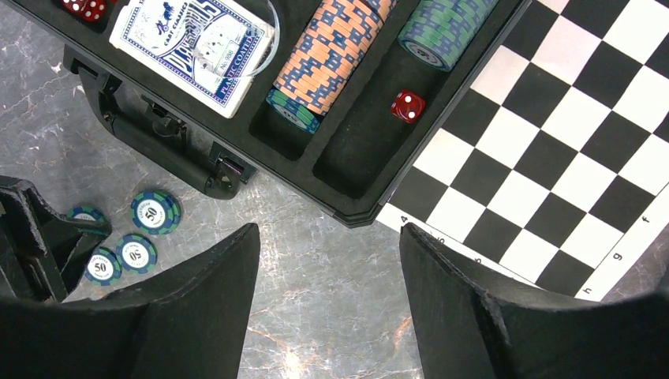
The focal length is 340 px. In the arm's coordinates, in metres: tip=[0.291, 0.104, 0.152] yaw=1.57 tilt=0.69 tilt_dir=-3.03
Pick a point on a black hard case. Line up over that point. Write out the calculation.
Black hard case: pixel (355, 142)
Spot straight below the gripper: (342, 186)
Gap right in the image ≈ 0.009 m
Gap up in the image ≈ 0.030 m
Image right, in the arm's axes = (cos(yaw), sin(yaw)) = (cos(1.57), sin(1.57)) = (0.001, 1.000)
Image up, in the arm's axes = (-sin(yaw), cos(yaw)) = (-1.000, 0.001)
Move = gap right · image right + gap up · image up = 0.009 · (0.001, 1.000) + 0.030 · (-1.000, 0.001) = (-0.030, 0.009) m
Target = tip + move = (0.291, 0.104) + (-0.030, 0.009) = (0.261, 0.113) m
Distance to move = √((-0.030)² + 0.009²) = 0.031 m
Lined up to begin with (within 0.02 m)? 0.031 ≥ 0.02, so no
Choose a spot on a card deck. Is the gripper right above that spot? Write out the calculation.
Card deck: pixel (197, 43)
Spot straight below the gripper: (342, 186)
Gap right in the image ≈ -0.091 m
Gap up in the image ≈ 0.093 m
Image right, in the arm's axes = (cos(yaw), sin(yaw)) = (cos(1.57), sin(1.57)) = (0.001, 1.000)
Image up, in the arm's axes = (-sin(yaw), cos(yaw)) = (-1.000, 0.001)
Move = gap right · image right + gap up · image up = -0.091 · (0.001, 1.000) + 0.093 · (-1.000, 0.001) = (-0.093, -0.091) m
Target = tip + move = (0.291, 0.104) + (-0.093, -0.091) = (0.198, 0.013) m
Distance to move = √((-0.093)² + (-0.091)²) = 0.130 m
Lined up (within 0.02 m)? 0.130 ≥ 0.02, so no
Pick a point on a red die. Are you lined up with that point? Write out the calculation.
Red die: pixel (408, 106)
Spot straight below the gripper: (342, 186)
Gap right in the image ≈ 0.044 m
Gap up in the image ≈ 0.056 m
Image right, in the arm's axes = (cos(yaw), sin(yaw)) = (cos(1.57), sin(1.57)) = (0.001, 1.000)
Image up, in the arm's axes = (-sin(yaw), cos(yaw)) = (-1.000, 0.001)
Move = gap right · image right + gap up · image up = 0.044 · (0.001, 1.000) + 0.056 · (-1.000, 0.001) = (-0.056, 0.044) m
Target = tip + move = (0.291, 0.104) + (-0.056, 0.044) = (0.235, 0.148) m
Distance to move = √((-0.056)² + 0.044²) = 0.071 m
Lined up (within 0.02 m)? 0.071 ≥ 0.02, so no
